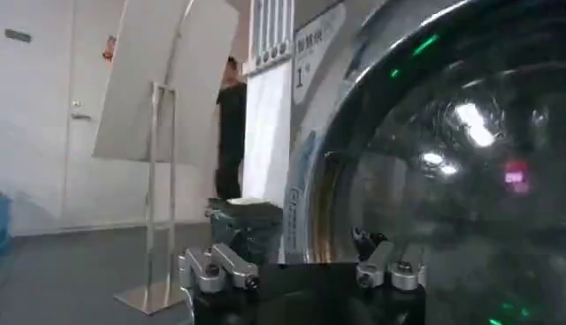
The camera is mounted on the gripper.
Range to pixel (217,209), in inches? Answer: 61.1 in
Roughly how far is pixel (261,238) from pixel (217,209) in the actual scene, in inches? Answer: 11.7 in
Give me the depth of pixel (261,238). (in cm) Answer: 165.1 cm
